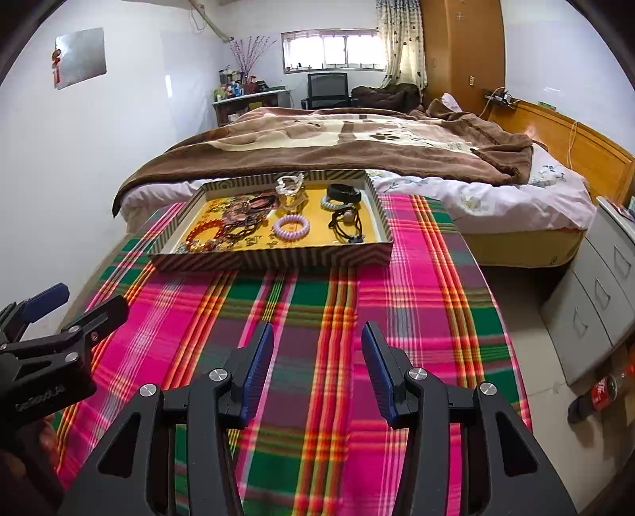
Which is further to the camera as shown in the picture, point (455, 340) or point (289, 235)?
point (289, 235)

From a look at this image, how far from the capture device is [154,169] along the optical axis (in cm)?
67.4

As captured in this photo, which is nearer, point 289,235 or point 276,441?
point 276,441

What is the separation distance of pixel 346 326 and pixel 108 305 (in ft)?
0.65

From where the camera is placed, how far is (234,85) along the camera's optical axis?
195.7cm

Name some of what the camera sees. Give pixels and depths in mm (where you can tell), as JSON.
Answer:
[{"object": "red bracelet", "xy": [206, 234]}, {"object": "lilac tie", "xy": [292, 227]}, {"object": "tray", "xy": [274, 260], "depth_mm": 280}]

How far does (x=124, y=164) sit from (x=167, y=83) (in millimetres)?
827

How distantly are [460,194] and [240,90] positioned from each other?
2518 mm

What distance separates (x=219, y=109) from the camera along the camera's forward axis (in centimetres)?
204.3

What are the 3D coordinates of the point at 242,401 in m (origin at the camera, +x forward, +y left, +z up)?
(0.068, 0.024, -0.044)

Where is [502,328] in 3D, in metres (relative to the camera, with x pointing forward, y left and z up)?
(0.200, -0.201, -0.066)

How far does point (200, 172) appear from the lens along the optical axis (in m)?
0.66

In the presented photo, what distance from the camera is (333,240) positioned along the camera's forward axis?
1.054 ft

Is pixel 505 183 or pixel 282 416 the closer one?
pixel 282 416

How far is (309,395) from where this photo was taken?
179 mm

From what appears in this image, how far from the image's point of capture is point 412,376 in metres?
0.07

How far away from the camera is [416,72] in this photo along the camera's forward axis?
5.807 ft

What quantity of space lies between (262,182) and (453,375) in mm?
436
